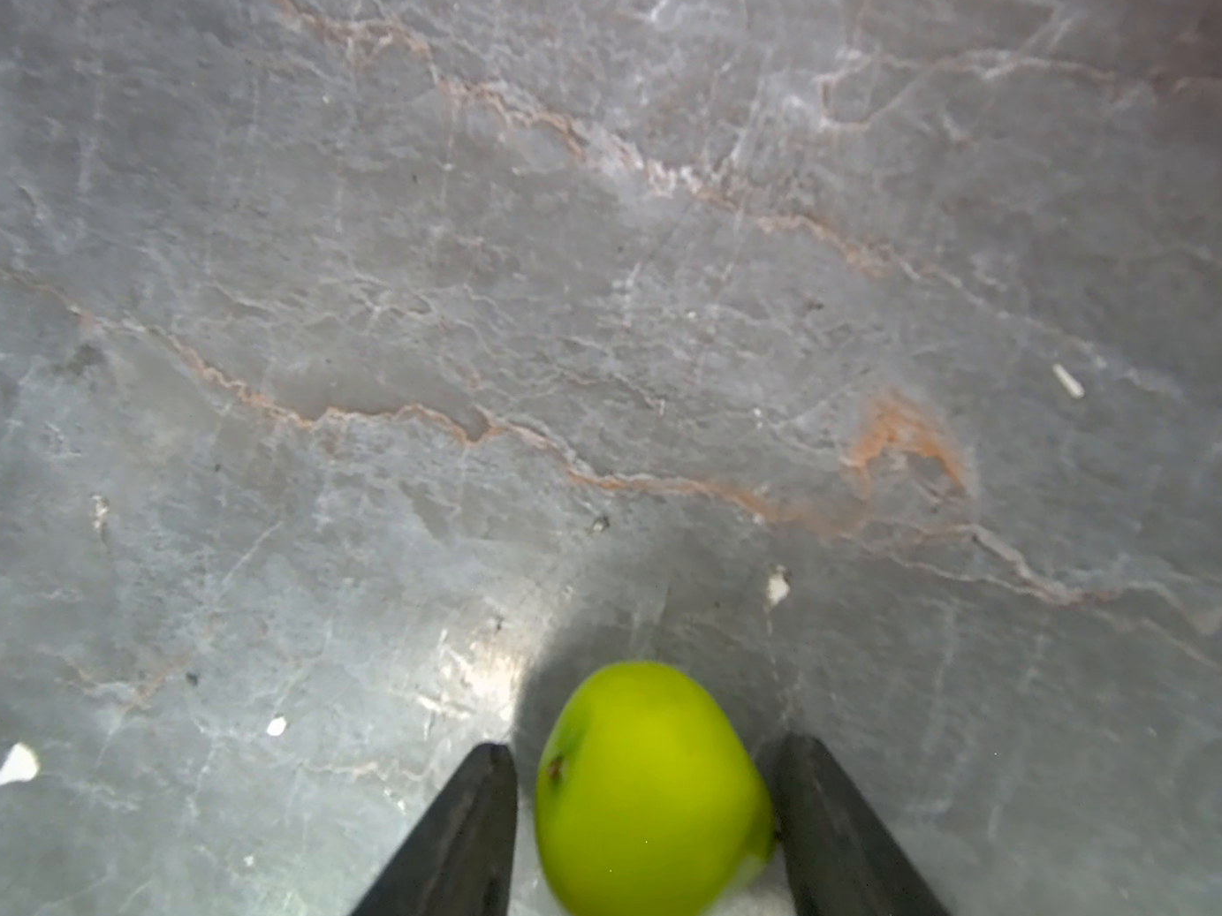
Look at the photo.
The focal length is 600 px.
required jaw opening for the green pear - 0.03 metres
